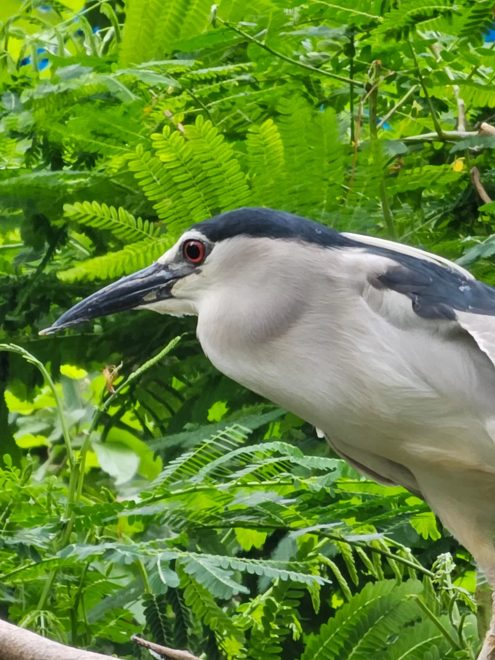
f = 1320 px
Jaw opening for the thin branch at (290, 59)? Use a full sentence. Answer: The width of the thin branch at (290, 59) is 0.3 centimeters.
Camera distance of the fern-like leaf at (117, 261)? Use a full sentence. Answer: The camera sees the fern-like leaf at (117, 261) at a depth of 77.1 centimeters.
